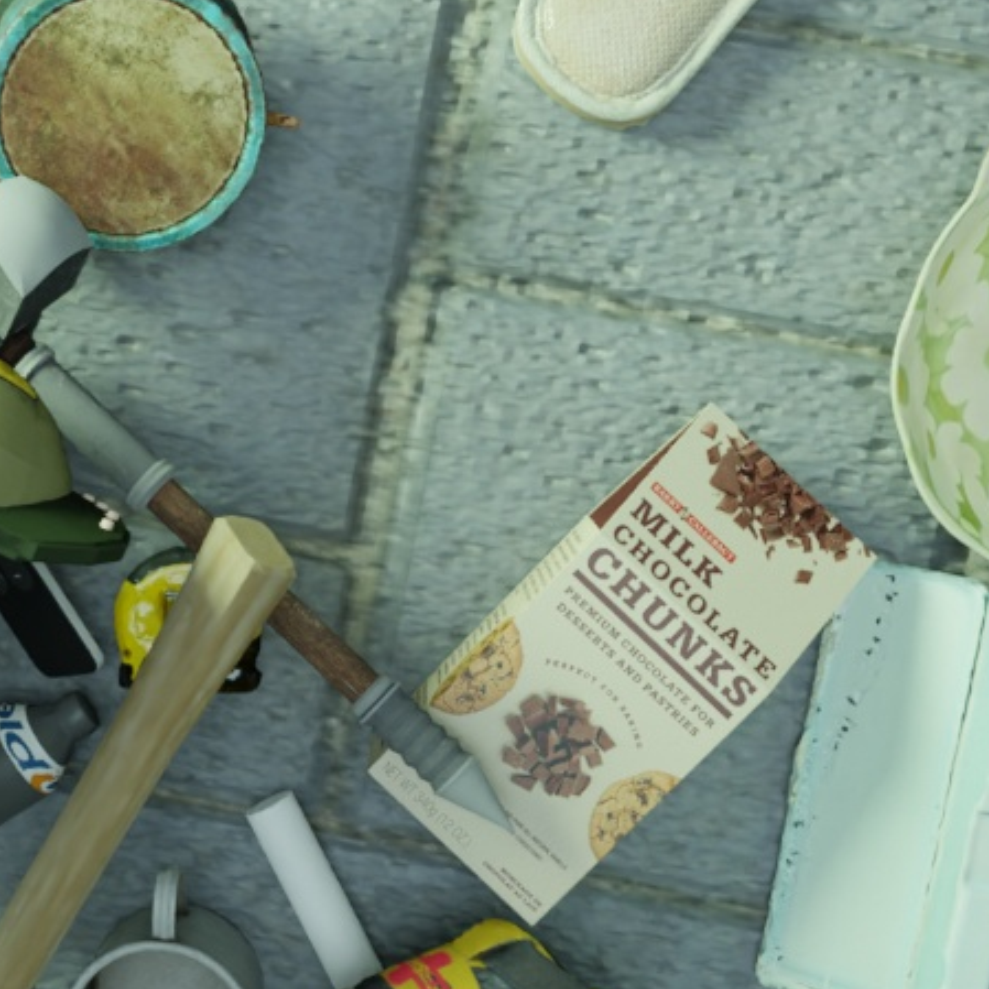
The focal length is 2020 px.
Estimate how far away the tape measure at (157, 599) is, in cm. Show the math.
Endpoints: (114, 636), (261, 636)
True size: about 6.5 cm
Size in pixels = 261 - 114 = 147 px
Distance = focal length * true size / size in pixels = 2020 * 6.5 / 147 = 89.3 cm
